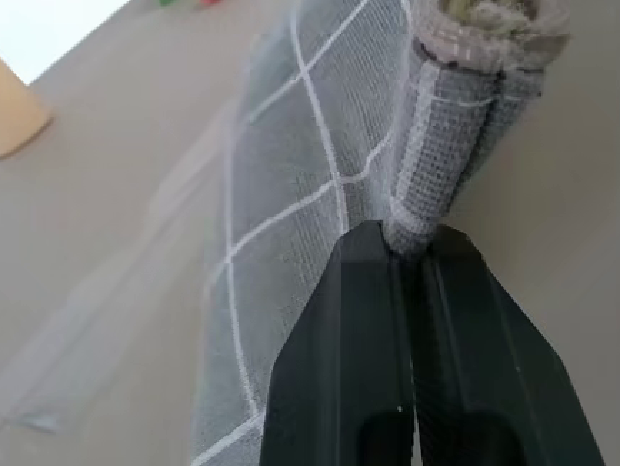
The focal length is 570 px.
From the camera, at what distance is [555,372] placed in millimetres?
63

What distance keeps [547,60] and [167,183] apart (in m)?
0.23

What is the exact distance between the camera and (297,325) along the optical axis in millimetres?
70

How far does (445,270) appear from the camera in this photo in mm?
72

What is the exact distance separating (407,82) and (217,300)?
0.402 feet

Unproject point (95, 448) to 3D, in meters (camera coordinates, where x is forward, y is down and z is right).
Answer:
(0.172, 0.063, -0.063)

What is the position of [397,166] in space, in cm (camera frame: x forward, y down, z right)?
(7.3, -0.9, 1.2)

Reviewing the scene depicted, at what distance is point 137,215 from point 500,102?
226mm

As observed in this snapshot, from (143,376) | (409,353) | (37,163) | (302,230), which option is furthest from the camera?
(37,163)

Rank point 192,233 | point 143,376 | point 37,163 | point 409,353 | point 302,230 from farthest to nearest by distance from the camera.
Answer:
point 37,163
point 192,233
point 143,376
point 302,230
point 409,353

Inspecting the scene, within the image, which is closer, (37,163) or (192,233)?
(192,233)

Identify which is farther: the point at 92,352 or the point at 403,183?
the point at 92,352

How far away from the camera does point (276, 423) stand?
62mm

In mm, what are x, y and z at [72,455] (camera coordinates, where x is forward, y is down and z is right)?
(176, 67, -71)

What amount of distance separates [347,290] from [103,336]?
16.5cm

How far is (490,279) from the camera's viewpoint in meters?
0.07

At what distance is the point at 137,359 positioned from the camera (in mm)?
190

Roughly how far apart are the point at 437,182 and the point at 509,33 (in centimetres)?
2.0

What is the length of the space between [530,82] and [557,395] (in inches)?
1.39

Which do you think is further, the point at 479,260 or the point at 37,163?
the point at 37,163

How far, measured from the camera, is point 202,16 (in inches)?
18.51

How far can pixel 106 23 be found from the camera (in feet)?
2.11

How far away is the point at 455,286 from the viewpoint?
7.0 cm
